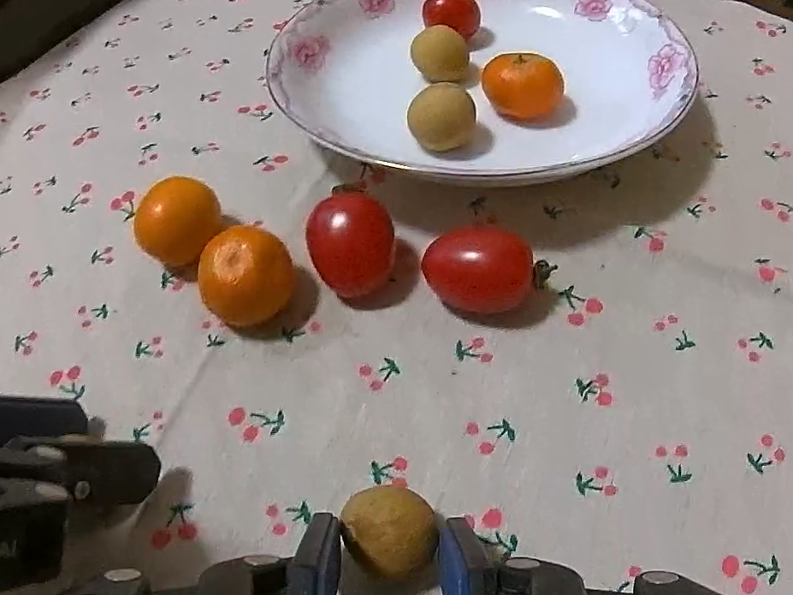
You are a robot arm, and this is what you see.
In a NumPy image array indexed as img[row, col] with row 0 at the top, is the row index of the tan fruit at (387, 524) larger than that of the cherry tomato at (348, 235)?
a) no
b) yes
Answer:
b
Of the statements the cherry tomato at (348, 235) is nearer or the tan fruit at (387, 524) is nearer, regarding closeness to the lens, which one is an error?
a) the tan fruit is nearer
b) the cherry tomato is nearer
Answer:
b
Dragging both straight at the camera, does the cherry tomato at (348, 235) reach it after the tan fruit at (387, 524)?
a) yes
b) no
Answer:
a
